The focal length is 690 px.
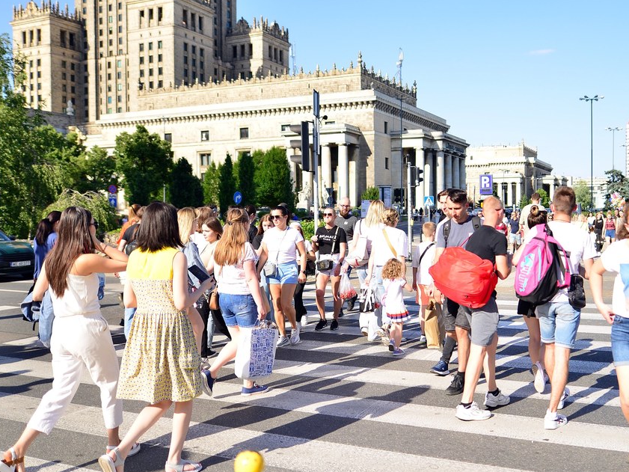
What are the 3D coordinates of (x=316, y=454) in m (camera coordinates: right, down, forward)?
(0.02, 1.61, 5.13)

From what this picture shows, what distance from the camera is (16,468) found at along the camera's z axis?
4778mm

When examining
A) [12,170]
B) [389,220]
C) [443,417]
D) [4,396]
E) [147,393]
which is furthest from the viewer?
[12,170]

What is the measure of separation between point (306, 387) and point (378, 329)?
95.1 inches

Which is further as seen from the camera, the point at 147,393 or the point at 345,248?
the point at 345,248

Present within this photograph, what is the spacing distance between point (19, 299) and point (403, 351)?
32.6ft

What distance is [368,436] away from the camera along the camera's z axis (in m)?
5.52

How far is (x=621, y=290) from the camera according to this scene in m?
4.58

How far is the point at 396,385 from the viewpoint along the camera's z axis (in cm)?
716

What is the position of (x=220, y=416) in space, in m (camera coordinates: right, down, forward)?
(-0.84, 1.61, 6.30)

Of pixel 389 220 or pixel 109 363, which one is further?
pixel 389 220

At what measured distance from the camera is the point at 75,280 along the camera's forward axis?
495cm

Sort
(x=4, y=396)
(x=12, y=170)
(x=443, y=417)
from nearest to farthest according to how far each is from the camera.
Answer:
(x=443, y=417) → (x=4, y=396) → (x=12, y=170)

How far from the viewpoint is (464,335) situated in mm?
6753

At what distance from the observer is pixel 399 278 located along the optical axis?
8.84 m

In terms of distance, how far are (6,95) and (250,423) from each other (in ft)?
88.2

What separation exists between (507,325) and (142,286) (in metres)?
7.45

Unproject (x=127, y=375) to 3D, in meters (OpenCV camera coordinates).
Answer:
(-1.25, 0.94, 4.75)

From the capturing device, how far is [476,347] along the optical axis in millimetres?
5897

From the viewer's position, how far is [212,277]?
6101mm

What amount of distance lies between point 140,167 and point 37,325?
52422 millimetres

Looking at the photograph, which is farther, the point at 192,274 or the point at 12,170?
the point at 12,170

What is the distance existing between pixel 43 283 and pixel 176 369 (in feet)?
5.33
